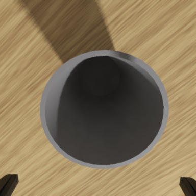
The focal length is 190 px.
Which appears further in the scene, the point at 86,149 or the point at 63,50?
the point at 63,50

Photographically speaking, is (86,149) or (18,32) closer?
(86,149)

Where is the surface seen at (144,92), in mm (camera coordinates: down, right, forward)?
(-4, 35, 145)

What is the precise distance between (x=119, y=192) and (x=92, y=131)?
0.545 feet

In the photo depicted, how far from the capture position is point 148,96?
0.446 feet

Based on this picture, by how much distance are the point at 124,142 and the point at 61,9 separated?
14.9cm

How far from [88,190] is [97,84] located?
0.523 ft

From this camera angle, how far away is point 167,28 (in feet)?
0.682

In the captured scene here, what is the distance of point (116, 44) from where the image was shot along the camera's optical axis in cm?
21.2

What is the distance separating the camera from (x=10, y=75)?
221mm

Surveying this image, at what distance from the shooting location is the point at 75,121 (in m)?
0.159

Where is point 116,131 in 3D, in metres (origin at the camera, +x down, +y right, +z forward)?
(0.028, 0.015, 0.156)

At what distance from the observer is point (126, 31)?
0.208m

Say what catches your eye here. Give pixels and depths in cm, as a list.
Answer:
- cup (104,109): 19.5 cm

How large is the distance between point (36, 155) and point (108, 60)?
6.22 inches

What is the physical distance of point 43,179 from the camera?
26.9cm

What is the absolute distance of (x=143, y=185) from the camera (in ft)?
0.903
